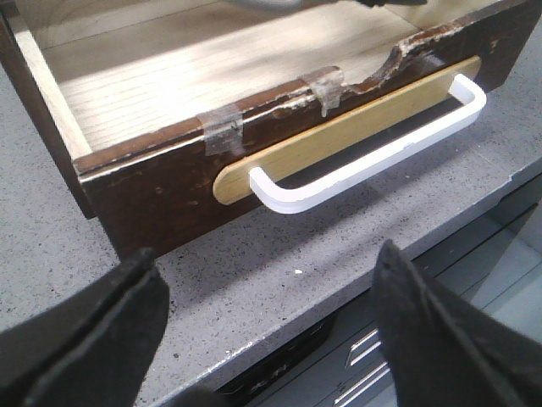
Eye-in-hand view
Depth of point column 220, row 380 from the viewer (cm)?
31.8 centimeters

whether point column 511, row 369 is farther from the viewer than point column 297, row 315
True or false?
false

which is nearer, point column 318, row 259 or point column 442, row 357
point column 442, row 357

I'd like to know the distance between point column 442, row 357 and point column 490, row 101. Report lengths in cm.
48.3 centimeters

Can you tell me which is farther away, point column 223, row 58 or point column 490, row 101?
point column 490, row 101

